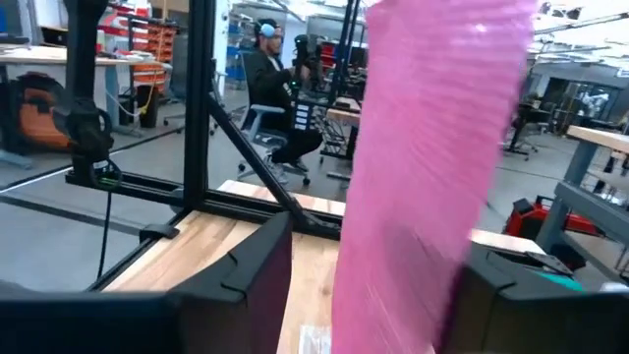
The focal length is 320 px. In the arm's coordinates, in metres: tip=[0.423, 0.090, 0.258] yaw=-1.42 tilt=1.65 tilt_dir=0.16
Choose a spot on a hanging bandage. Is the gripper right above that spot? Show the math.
Hanging bandage: at (423, 168)
Going straight down, the gripper lands: below the picture
Gap right in the picture: about 0.013 m
Gap up in the picture: about -0.023 m, after correcting for the viewing angle (in raw pixels, the point is above the landing spot)
Picture right, in the arm's axes = (cos(yaw), sin(yaw)) = (cos(-1.42), sin(-1.42)) = (0.150, -0.989)
Picture up, in the arm's axes = (-sin(yaw), cos(yaw)) = (0.989, 0.150)
Move = gap right * picture right + gap up * picture up = 0.013 * (0.150, -0.989) + (-0.023) * (0.989, 0.150) = (-0.021, -0.016) m
New position = tip + move = (0.423, 0.090) + (-0.021, -0.016) = (0.402, 0.074) m
Length of the move = sqrt((-0.021)^2 + (-0.016)^2) = 0.026 m
Lined up (within 0.02 m)? 0.026 >= 0.02, so no
